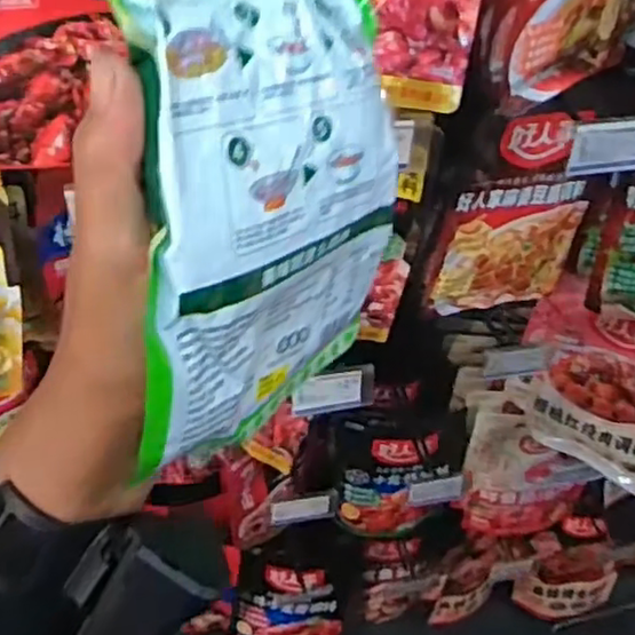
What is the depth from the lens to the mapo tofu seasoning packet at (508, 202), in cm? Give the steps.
Edge pixels: (557, 112), (476, 310)
Actual size parallel to the image plane ≈ 19.5 cm
Size in pixels = √((557 − 476)² + (310 − 112)²) = 214 px
Focal length ≈ 760 px
Depth = focal length × actual size ÷ size in pixels = 760 × 19.5 ÷ 214 = 69.3 cm
